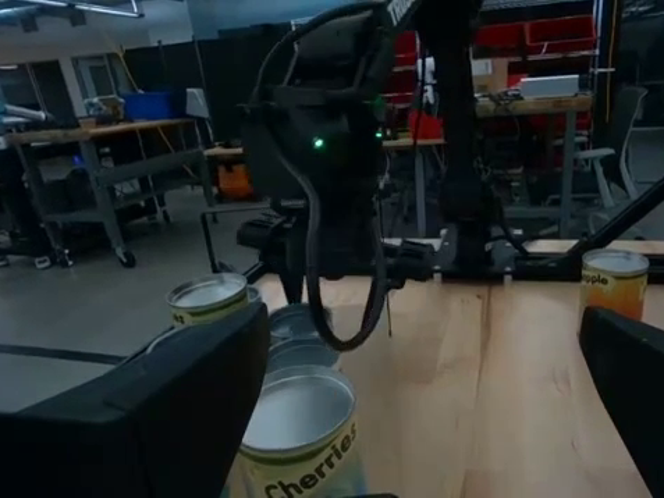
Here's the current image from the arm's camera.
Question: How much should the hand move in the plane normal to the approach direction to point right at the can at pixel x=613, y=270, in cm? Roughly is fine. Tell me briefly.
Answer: You'd move 22cm to the right and 12cm down.

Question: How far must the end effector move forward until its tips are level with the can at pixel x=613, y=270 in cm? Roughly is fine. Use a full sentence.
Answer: Counting only the direction the gripper points, the can at pixel x=613, y=270 is ahead of the jaw tips by 34cm.

